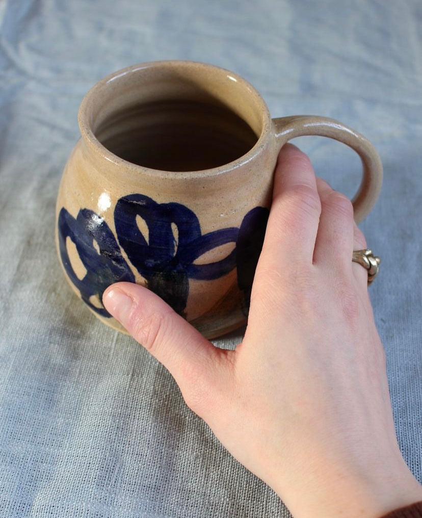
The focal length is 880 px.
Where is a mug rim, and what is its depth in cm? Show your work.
Pixel: (163, 173)
Edge pixels: (77, 117), (271, 125)
Size in pixels = √((271 - 77)² + (125 - 117)²) = 194 px
Real size ≈ 7.3 cm
Depth = focal length × real size / size in pixels = 880 × 7.3 / 194 = 33.1 cm
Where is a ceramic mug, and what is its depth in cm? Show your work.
Pixel: (180, 188)
Edge pixels: (66, 270), (325, 118)
Size in pixels = √((325 - 66)² + (270 - 118)²) = 300 px
Real size ≈ 11.7 cm
Depth = focal length × real size / size in pixels = 880 × 11.7 / 300 = 34.3 cm
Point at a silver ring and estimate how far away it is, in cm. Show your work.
Pixel: (367, 262)
Edge pixels: (358, 250), (376, 275)
Size in pixels = √((376 - 358)² + (275 - 250)²) = 31 px
Real size ≈ 1.2 cm
Depth = focal length × real size / size in pixels = 880 × 1.2 / 31 = 34.1 cm
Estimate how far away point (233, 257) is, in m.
0.340
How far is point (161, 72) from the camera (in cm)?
36.4
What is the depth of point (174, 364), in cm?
31.9
